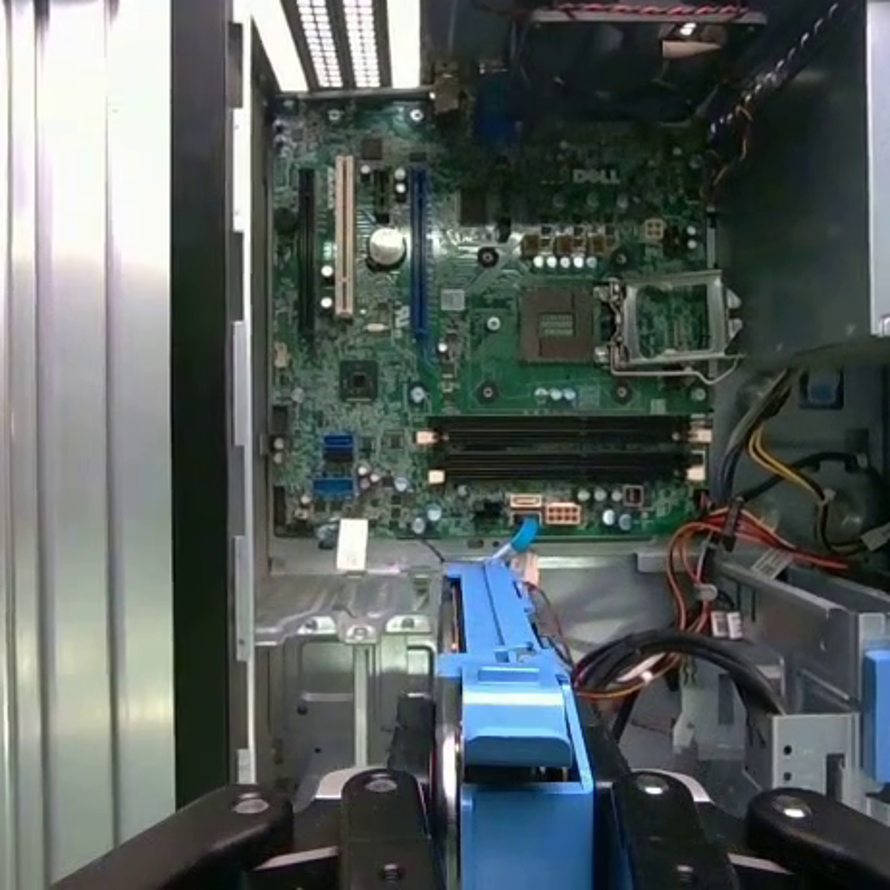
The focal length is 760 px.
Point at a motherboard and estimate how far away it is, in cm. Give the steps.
Pixel: (505, 330)
Edges: (275, 318), (733, 325)
Size in the image = √((733 - 275)² + (325 - 318)²) = 458 px
Real size ≈ 24.7 cm
Distance = focal length · real size / size in the image = 760 · 24.7 / 458 = 41.0 cm
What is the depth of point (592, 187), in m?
0.425
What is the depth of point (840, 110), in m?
0.306
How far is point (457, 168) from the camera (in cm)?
42.3
